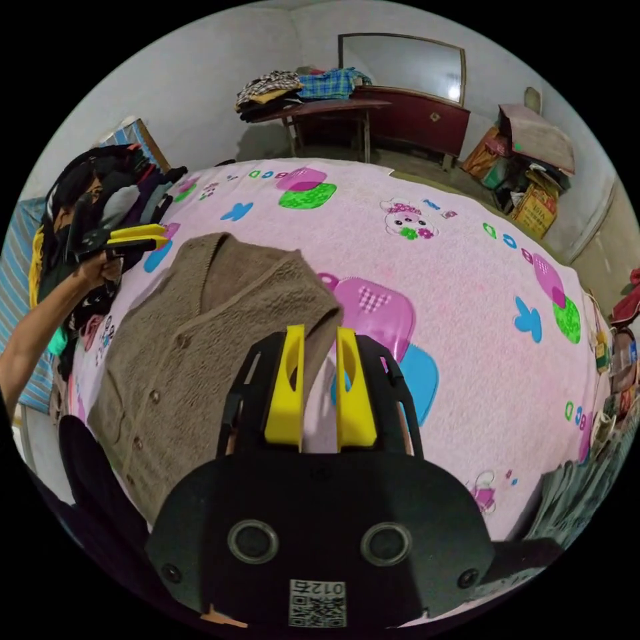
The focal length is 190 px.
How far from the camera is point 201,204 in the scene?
47.9cm

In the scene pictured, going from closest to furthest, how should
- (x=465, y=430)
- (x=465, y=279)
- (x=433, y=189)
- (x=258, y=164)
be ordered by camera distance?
(x=465, y=430), (x=465, y=279), (x=433, y=189), (x=258, y=164)

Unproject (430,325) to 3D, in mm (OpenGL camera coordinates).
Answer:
(154, 2, -237)

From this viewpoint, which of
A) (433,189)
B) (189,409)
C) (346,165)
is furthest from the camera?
(346,165)

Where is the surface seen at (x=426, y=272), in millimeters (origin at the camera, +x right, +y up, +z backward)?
(170, 87, -266)

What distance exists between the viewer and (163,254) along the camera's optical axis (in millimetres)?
414

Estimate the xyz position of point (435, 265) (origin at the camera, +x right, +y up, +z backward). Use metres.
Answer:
(0.190, 0.101, -0.268)

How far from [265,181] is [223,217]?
0.573 ft

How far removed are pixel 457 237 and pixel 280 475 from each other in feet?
1.400

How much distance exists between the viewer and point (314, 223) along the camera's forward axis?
336mm

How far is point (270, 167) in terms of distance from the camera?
18.76 inches

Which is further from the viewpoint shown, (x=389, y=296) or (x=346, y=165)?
(x=346, y=165)

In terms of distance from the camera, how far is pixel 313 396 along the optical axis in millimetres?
227

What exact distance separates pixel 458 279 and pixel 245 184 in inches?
24.67

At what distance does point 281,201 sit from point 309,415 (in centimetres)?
44.7

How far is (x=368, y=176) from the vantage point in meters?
0.382

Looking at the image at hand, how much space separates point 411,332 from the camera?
23.8 centimetres

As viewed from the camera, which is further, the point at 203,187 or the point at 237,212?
the point at 203,187

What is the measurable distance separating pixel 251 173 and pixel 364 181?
0.397 meters

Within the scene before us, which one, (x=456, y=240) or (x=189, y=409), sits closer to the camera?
(x=189, y=409)

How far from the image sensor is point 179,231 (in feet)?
1.446

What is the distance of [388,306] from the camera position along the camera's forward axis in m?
0.256
